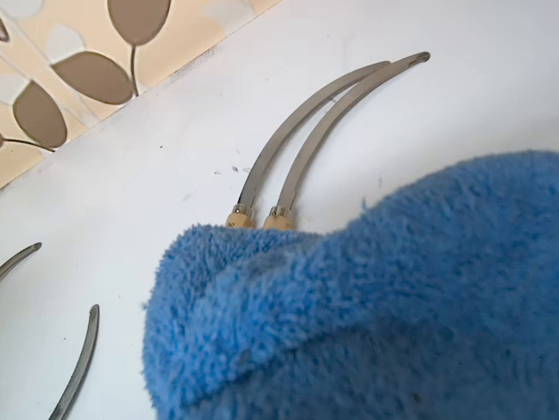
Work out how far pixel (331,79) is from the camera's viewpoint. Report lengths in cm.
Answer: 36.0 cm.
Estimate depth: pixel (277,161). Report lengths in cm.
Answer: 33.4 cm.
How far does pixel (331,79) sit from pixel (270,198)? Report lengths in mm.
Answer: 123 mm.
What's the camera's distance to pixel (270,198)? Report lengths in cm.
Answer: 31.4 cm.
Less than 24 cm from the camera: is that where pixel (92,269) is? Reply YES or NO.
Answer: NO.
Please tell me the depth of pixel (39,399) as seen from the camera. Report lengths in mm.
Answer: 308 mm.
